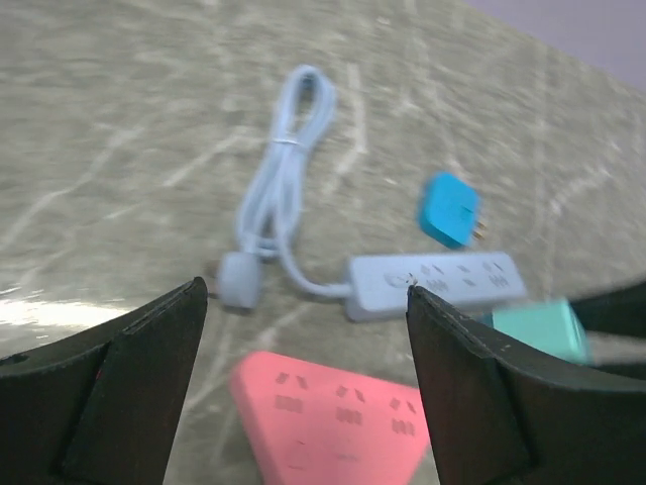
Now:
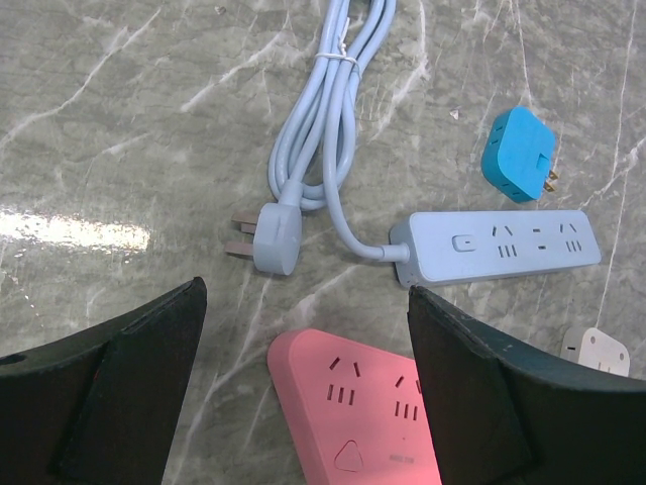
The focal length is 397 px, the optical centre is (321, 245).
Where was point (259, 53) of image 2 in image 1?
[228, 141]
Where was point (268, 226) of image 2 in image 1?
[231, 268]
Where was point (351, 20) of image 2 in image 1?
[300, 114]
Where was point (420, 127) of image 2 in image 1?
[361, 192]
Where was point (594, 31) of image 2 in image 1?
[506, 112]
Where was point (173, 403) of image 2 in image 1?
on the gripper
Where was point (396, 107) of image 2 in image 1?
[340, 177]
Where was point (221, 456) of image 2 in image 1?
[193, 468]
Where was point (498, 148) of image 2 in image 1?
[427, 204]
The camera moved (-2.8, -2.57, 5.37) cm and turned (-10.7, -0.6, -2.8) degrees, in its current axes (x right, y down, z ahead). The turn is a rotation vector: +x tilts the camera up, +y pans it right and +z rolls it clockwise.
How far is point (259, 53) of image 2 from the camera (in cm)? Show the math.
In image 1: (228, 141)
Lens distortion: small
Corrected for the turn = (228, 141) rotated by (10.7, 0.6, 2.8) degrees = (233, 52)
Disparity in x = 233 − 259 = -26 px
Pixels from centre = 233 − 321 = -88 px
Depth = (focal length × move right − pixels from centre × move ahead) / disparity = (397 × (-2.8) − (-88) × 5.37) / (-26) = (-1111.6 − (-472.56)) / (-26) = -639.04 / (-26) = 24.6 cm
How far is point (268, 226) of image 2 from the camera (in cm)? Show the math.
In image 1: (231, 268)
Lens distortion: small
Corrected for the turn = (231, 268) rotated by (10.7, 0.6, 2.8) degrees = (235, 189)
Disparity in y = 189 − 226 = -37 px
Pixels from centre = 189 − 245 = -56 px
Depth = (focal length × move down − pixels from centre × move ahead) / disparity = (397 × (-2.57) − (-56) × 5.37) / (-37) = (-1020.29 − (-300.72)) / (-37) = -719.57 / (-37) = 19.4 cm
